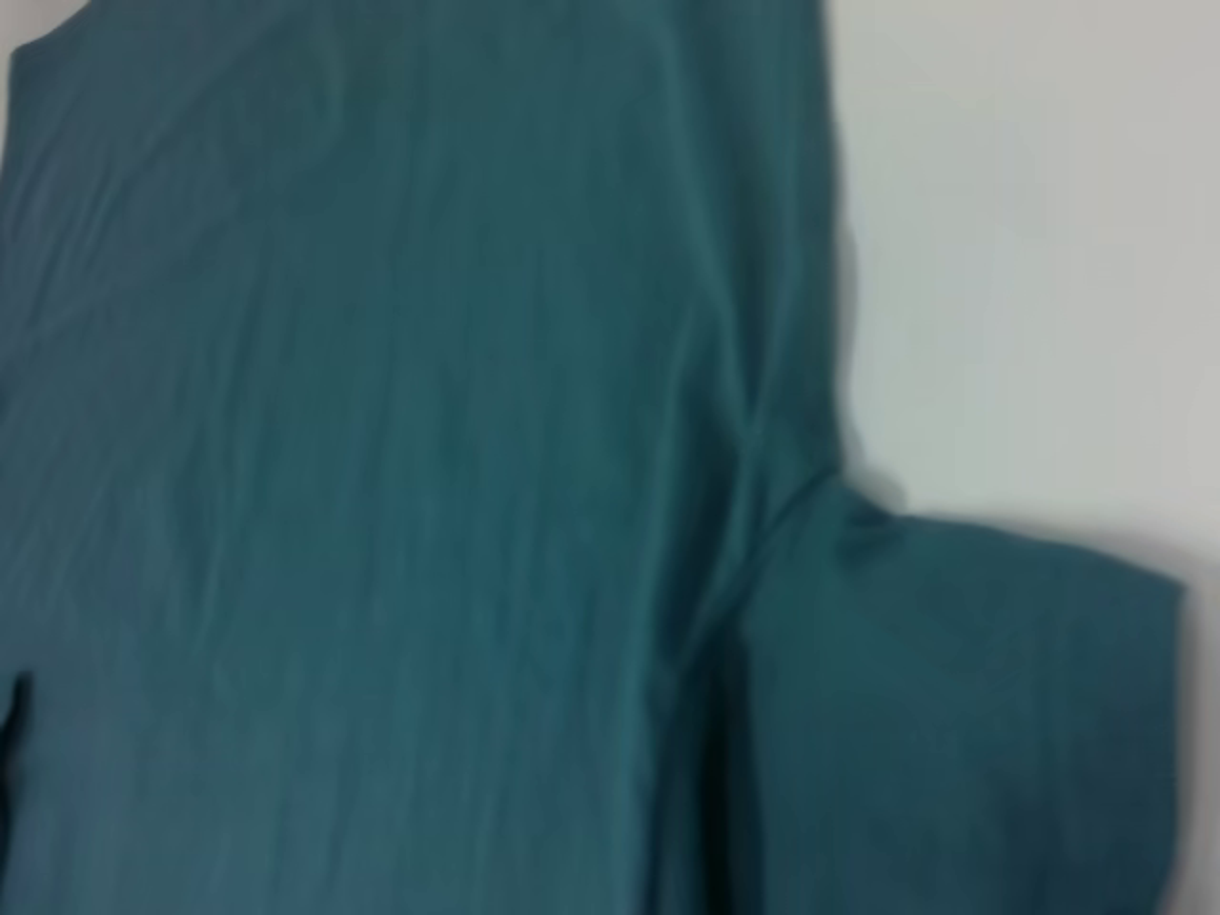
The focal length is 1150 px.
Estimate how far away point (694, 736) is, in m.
0.255
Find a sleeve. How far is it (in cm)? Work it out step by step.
Position in the image: (955, 691)
Opposite edges: (736, 699), (1175, 699)
Apparent span = 1175 − 736 = 439 px
Real span ≈ 8.9 cm
Depth = focal length × real span / apparent span = 1150 × 8.9 / 439 = 23.3 cm
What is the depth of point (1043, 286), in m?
0.247
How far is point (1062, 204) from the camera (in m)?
0.251
